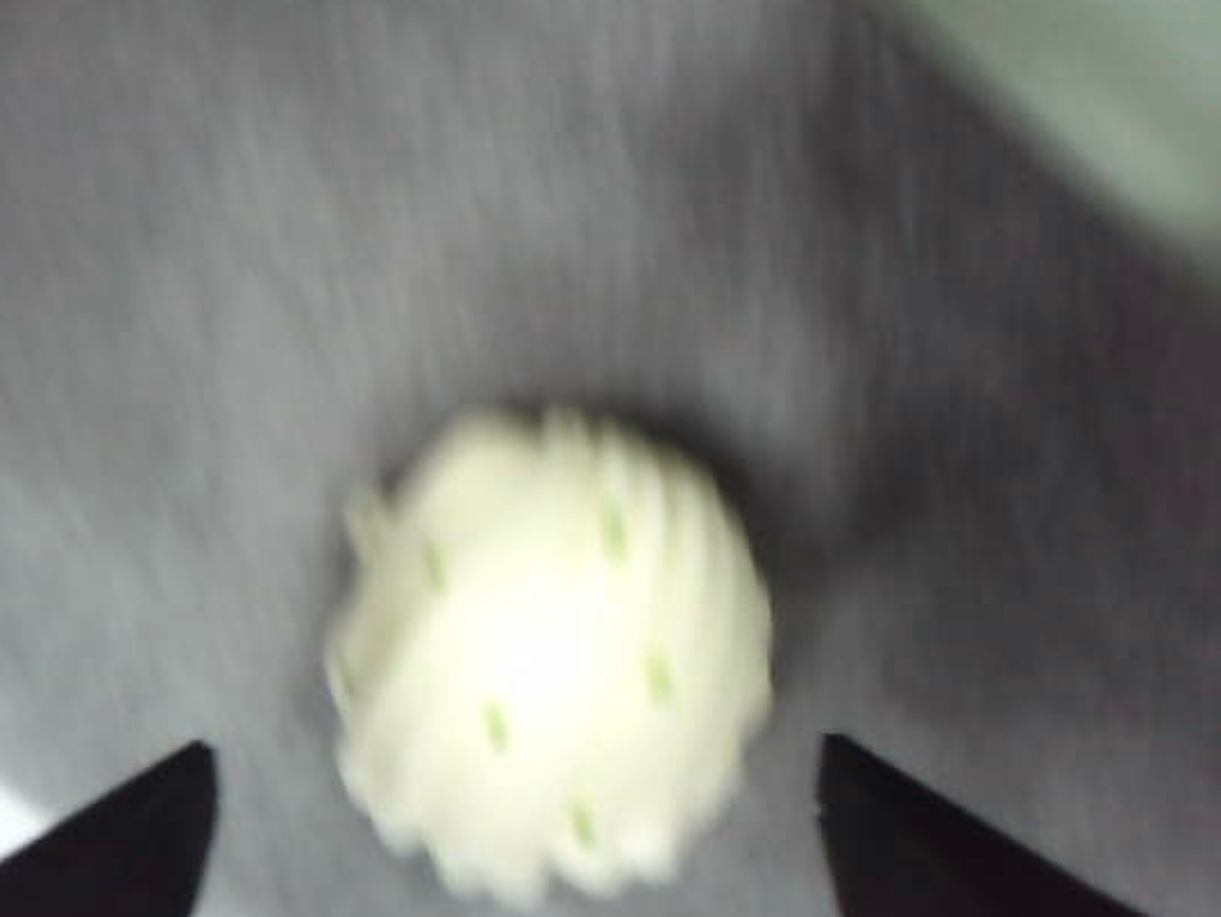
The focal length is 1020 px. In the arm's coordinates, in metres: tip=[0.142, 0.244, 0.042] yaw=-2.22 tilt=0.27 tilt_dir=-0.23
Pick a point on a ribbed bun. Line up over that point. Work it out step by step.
Ribbed bun: pixel (552, 650)
Spot straight below the gripper: (521, 773)
Gap right in the picture ≈ 0.004 m
Gap up in the picture ≈ 0.017 m
Picture right, in the arm's axes = (cos(yaw), sin(yaw)) = (cos(-2.22), sin(-2.22)) = (-0.605, -0.797)
Picture up, in the arm's axes = (-sin(yaw), cos(yaw)) = (0.797, -0.605)
Move = gap right * picture right + gap up * picture up = 0.004 * (-0.605, -0.797) + 0.017 * (0.797, -0.605) = (0.011, -0.013) m
New position = tip + move = (0.142, 0.244) + (0.011, -0.013) = (0.153, 0.231) m
Distance to move = sqrt(0.011^2 + (-0.013)^2) = 0.017 m
Already lined up (within 0.02 m)? 0.017 < 0.02, so yes
